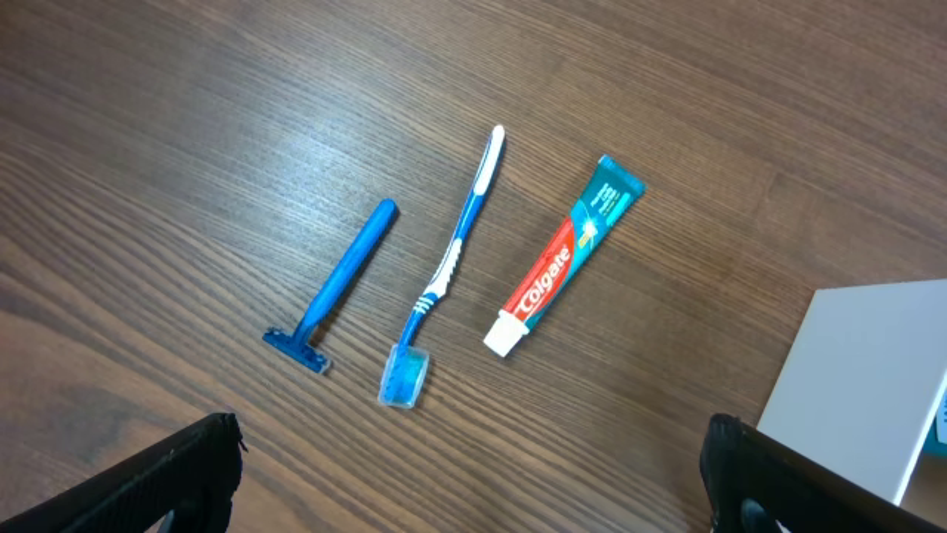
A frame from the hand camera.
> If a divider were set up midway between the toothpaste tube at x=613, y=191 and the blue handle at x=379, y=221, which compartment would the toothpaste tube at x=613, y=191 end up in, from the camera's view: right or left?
Right
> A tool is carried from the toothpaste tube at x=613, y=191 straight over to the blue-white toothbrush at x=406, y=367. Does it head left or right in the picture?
Left
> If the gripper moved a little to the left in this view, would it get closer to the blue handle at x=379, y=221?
Yes
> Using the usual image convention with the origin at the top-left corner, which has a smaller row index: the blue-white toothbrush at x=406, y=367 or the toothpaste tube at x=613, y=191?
The toothpaste tube
